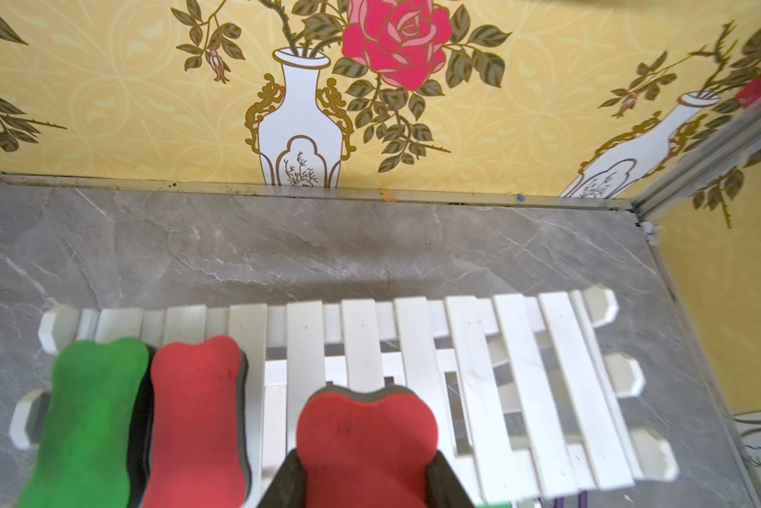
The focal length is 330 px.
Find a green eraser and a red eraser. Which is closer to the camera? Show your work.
Green eraser: pixel (83, 439), depth ≈ 13.4 cm
Red eraser: pixel (365, 428), depth ≈ 8.5 cm
Compare the depths: 8.5 < 13.4
Closer to the camera: red eraser
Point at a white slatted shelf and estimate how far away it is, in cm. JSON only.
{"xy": [516, 382], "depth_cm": 18.7}
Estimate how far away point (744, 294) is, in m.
0.524
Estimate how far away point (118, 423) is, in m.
0.138
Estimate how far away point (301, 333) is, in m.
0.182
